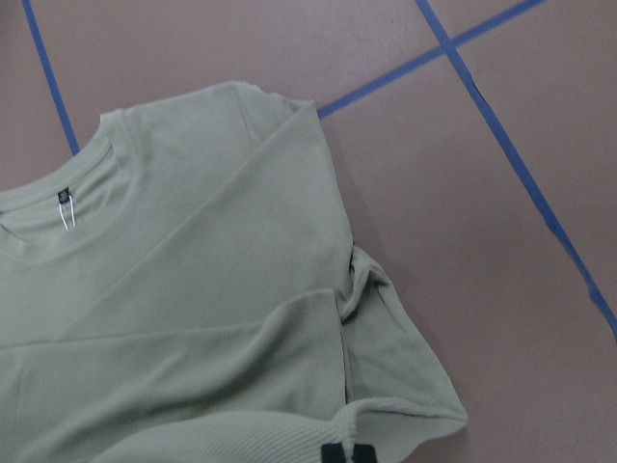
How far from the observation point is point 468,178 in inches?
15.91

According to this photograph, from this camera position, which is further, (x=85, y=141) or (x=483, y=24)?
(x=85, y=141)

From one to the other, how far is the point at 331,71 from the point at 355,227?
16.1 cm

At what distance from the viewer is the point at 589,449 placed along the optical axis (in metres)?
0.350

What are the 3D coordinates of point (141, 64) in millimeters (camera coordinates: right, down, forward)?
(-188, -185, 496)

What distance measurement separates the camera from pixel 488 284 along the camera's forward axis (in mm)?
385

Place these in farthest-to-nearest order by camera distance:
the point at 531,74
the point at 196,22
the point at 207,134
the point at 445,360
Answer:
the point at 196,22 > the point at 207,134 > the point at 531,74 > the point at 445,360

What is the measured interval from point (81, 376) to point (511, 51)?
1.649 feet

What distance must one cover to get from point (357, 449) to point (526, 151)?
316 mm

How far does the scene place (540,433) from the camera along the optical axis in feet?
1.177

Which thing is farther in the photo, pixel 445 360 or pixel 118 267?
pixel 118 267

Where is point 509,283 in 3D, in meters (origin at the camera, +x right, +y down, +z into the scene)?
(0.171, 0.045, 0.382)

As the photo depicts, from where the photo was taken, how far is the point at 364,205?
0.418 m

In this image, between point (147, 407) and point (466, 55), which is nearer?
point (147, 407)

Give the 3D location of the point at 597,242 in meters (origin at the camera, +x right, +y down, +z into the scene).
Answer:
(0.241, 0.010, 0.373)

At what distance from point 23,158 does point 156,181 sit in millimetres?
180

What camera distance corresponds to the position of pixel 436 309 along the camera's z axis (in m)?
0.390

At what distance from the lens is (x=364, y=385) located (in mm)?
382

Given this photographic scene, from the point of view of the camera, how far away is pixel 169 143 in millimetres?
465

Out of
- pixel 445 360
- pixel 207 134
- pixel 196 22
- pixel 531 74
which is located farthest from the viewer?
pixel 196 22

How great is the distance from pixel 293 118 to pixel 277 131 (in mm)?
22

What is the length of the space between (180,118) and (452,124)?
274mm

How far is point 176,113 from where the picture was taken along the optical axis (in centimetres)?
47.1
